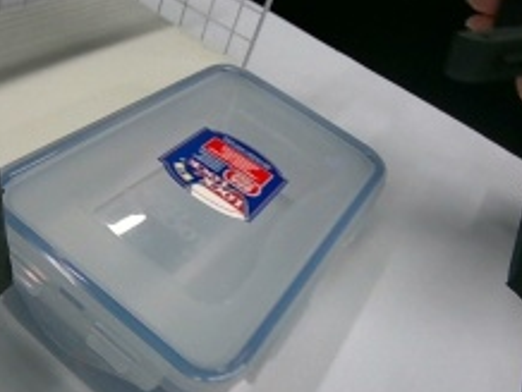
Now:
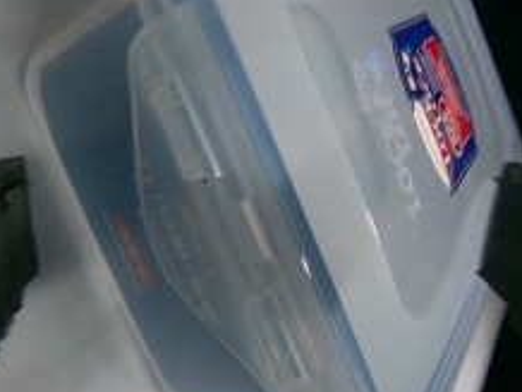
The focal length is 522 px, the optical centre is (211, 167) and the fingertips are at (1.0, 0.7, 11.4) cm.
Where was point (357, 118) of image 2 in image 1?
[147, 228]
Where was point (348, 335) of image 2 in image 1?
[141, 328]
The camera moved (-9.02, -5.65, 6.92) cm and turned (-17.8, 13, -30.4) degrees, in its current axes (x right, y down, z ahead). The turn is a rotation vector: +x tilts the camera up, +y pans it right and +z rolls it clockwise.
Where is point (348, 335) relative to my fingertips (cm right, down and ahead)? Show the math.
Match in image 1: (141, 328)
Lens distortion: small
Corrected for the turn = (141, 328) rotated by (17.8, -13, 30.4) degrees = (-10, 82)
Disparity in x = -10 - 348 = -358 px
Pixels from centre = -10 - 211 = -221 px
Depth = (focal length * move right - pixels from centre * move ahead) / disparity = (522 * (-9.02) - (-221) * 6.92) / (-358) = (-4708.44 - (-1529.32)) / (-358) = -3179.12 / (-358) = 8.9 cm
Right of the camera = (x - centre x) * depth / focal length = (348 - 211) * 8.9 / 522 = 2.3 cm
Down from the camera = (y - centre y) * depth / focal length = (335 - 167) * 8.9 / 522 = 2.9 cm
From the fingertips = (right, down, depth) - fingertips = (2.3, 2.9, 8.9) - (1.0, 0.7, 11.4) = (1.3, 2.2, -2.5) cm
Would the fingertips close on that exact spot? maybe
